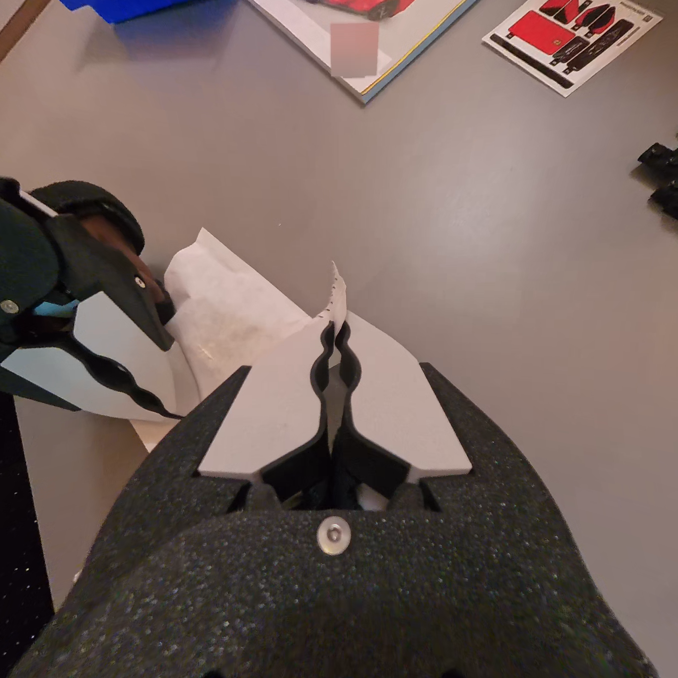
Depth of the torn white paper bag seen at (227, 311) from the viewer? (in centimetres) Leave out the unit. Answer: 19.1
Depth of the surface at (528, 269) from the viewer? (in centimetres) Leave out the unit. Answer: 14.3
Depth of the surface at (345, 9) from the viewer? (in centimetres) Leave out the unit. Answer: 20.6
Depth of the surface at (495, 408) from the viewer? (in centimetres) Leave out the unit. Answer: 13.7
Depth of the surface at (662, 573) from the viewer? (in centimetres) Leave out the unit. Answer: 10.9
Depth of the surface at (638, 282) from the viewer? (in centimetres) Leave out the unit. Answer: 12.8
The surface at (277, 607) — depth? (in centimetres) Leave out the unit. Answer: 4.2
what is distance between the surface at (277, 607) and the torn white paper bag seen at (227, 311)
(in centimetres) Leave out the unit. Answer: 17.3
